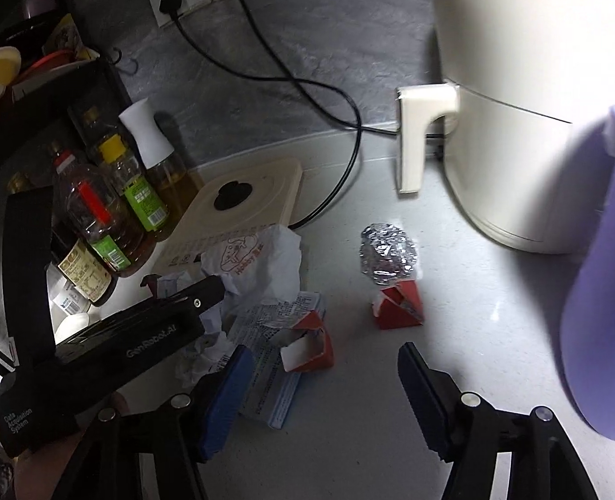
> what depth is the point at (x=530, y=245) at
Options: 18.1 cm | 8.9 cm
18.1 cm
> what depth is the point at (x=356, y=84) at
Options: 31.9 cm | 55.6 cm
31.9 cm
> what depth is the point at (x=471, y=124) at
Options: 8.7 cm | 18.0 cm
18.0 cm
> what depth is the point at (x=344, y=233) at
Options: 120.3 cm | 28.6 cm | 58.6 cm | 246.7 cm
28.6 cm
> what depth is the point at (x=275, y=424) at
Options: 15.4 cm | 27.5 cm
15.4 cm
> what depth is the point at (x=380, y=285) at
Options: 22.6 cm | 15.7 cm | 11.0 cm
22.6 cm
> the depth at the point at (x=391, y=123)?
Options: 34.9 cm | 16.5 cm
34.9 cm
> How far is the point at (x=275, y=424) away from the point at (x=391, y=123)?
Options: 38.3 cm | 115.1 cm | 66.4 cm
38.3 cm
